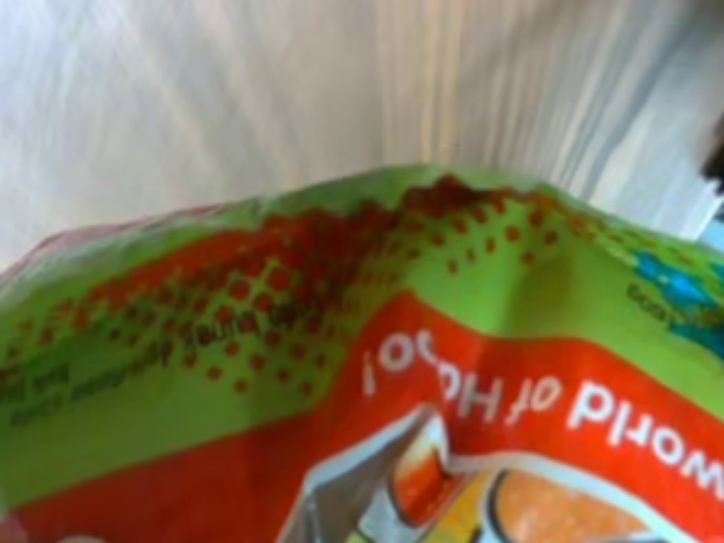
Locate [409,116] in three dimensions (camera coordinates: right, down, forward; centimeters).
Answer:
(1.8, -5.4, 28.2)

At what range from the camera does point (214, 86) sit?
22.2 cm

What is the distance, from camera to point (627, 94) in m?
0.35

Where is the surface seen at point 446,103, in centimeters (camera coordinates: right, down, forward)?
(3.1, -6.0, 28.6)

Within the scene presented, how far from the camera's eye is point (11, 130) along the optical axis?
203 millimetres

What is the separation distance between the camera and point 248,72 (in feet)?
0.73

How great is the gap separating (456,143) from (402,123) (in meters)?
0.04

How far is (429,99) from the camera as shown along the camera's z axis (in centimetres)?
27.8

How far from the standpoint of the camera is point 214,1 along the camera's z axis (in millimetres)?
197

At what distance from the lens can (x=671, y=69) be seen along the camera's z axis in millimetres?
351

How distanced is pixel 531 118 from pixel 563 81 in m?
0.02

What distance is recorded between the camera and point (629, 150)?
41.4 centimetres

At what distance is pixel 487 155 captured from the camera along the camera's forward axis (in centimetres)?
33.9

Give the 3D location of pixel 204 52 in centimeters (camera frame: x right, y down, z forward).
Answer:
(-3.9, -5.5, 21.0)

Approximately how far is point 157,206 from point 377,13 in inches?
3.61
